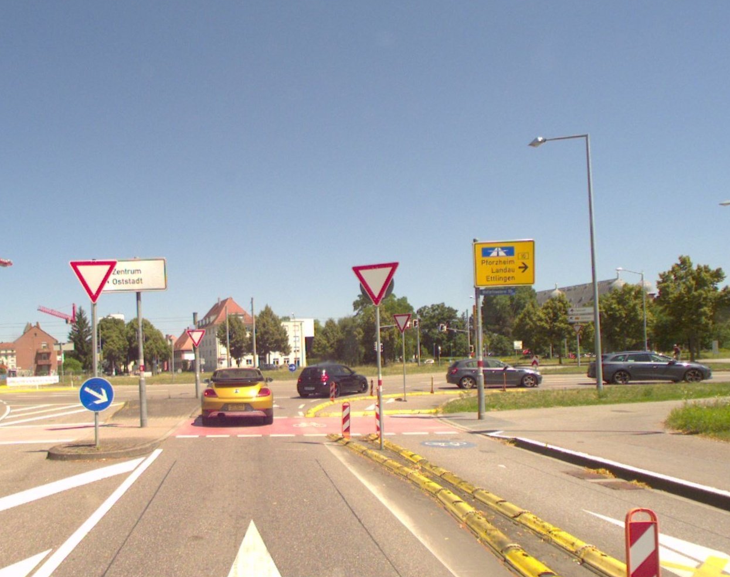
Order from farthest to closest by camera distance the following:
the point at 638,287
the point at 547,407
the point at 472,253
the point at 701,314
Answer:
the point at 638,287 > the point at 701,314 > the point at 547,407 > the point at 472,253

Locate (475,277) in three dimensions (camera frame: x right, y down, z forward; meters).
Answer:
(2.48, -0.22, 14.93)

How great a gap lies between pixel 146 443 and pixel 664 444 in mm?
8299

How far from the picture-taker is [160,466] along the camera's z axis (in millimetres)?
7801

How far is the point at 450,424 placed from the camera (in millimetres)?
14137

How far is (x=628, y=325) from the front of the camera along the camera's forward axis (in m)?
70.7

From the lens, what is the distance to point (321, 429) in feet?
41.9

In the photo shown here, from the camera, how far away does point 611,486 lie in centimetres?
739

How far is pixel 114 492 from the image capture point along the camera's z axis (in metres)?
5.99

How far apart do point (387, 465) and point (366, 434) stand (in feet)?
11.6

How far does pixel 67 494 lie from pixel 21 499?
498 mm

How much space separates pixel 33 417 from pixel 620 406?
61.1 ft

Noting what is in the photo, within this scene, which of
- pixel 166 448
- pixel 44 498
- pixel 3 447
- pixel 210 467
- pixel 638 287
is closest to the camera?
pixel 44 498

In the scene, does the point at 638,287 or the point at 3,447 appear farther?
the point at 638,287

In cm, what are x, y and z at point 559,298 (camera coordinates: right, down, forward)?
(2428, 173, 8271)

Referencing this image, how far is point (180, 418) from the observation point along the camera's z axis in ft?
49.8

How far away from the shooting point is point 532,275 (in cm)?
1542

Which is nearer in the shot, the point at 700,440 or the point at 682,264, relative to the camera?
the point at 700,440

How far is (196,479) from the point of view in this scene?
692cm

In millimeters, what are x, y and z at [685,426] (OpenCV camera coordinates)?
(5624, 2557, 11622)

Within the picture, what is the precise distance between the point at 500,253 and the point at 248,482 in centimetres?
1014

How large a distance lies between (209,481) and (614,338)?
7332 cm

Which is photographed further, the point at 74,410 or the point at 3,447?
the point at 74,410
